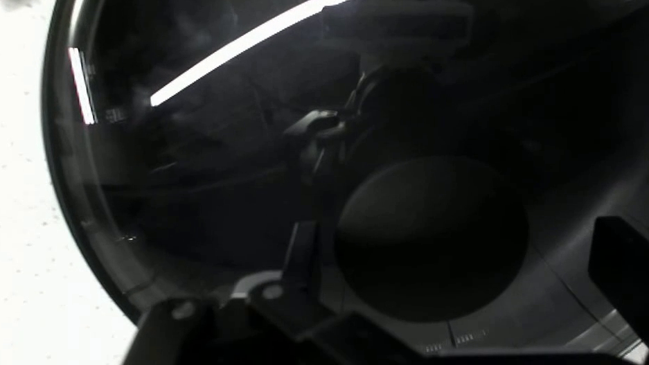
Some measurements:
From where the picture was taken, the surface at <38, 74> is about 25.4 cm away.
Seen from the camera, the surface at <57, 141> lies at a depth of 19.9 cm.
The additional distance from the camera to the surface at <16, 224>, beyond the surface at <92, 179>, is 7.1 cm.
From the viewpoint of this photo, the surface at <92, 187> is 21.8 cm away.
When the surface at <28, 49> and the surface at <9, 330> are compared by camera distance, the farther is the surface at <9, 330>.
The direct distance between the surface at <28, 49> and the surface at <9, 330> works out to 17.5 cm.
